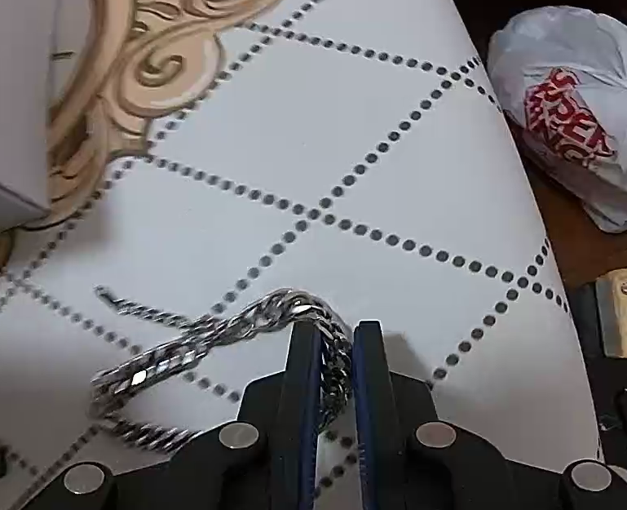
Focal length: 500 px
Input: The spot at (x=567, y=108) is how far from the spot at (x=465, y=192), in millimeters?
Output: 351 mm
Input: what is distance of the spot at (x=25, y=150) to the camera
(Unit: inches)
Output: 5.9 in
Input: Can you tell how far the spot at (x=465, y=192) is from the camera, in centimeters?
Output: 14.3 cm
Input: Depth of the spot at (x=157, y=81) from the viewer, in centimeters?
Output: 16.6 cm
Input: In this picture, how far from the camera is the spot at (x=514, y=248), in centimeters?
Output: 13.7 cm
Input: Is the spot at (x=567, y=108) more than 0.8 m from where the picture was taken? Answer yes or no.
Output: no
